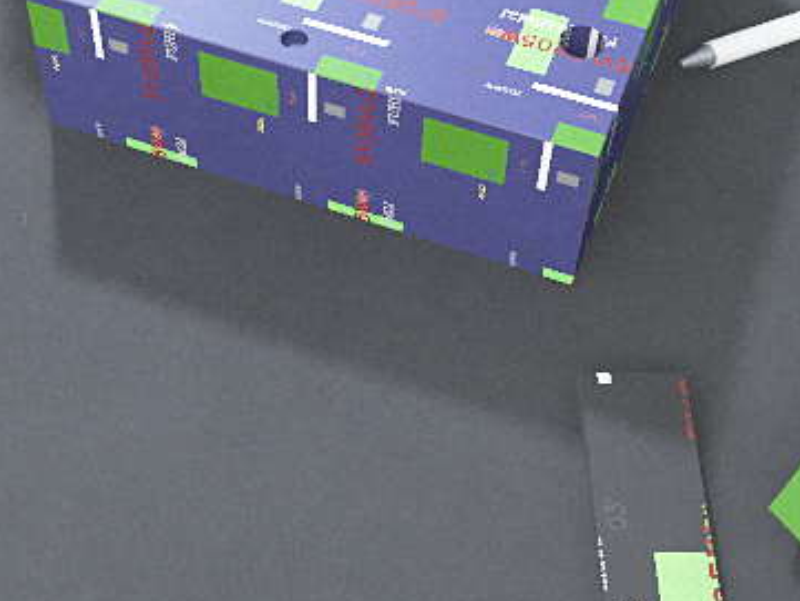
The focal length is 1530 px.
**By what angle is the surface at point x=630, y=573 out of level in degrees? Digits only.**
0

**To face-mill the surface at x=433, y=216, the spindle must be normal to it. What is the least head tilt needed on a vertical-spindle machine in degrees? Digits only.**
90

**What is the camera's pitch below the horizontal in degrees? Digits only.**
54

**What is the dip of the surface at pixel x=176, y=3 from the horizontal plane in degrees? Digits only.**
0

